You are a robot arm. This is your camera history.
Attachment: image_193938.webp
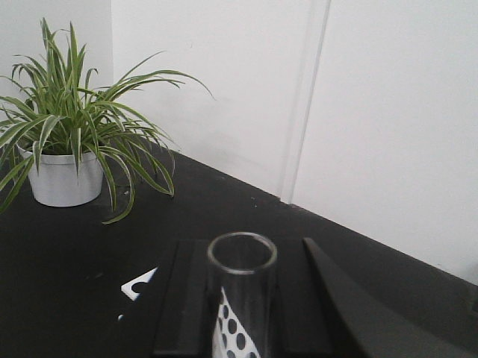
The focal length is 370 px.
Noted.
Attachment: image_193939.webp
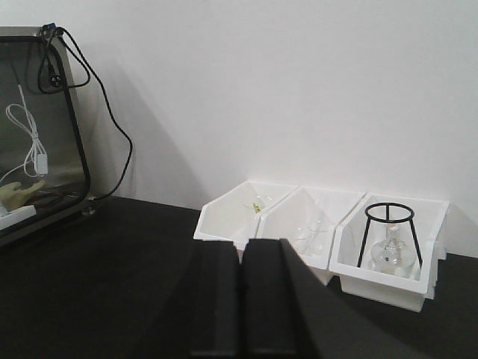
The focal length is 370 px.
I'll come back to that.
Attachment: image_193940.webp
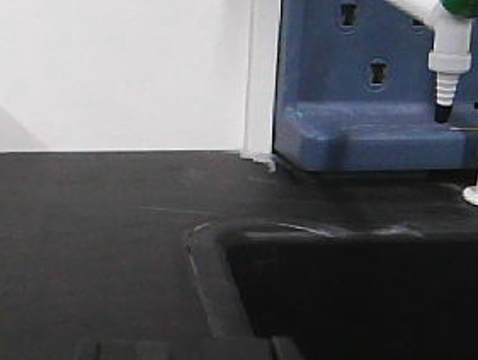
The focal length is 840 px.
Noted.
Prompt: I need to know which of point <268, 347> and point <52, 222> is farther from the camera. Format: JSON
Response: {"value": "point <52, 222>"}

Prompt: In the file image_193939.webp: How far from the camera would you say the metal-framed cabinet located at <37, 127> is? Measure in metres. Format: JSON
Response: {"value_m": 1.074}

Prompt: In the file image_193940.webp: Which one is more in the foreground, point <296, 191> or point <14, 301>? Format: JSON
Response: {"value": "point <14, 301>"}

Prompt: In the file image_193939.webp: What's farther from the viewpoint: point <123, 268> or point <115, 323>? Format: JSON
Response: {"value": "point <123, 268>"}

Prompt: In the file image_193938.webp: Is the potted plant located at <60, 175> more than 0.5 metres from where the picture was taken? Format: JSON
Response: {"value": true}

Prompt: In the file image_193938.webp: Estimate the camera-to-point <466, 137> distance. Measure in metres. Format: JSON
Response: {"value_m": 0.675}

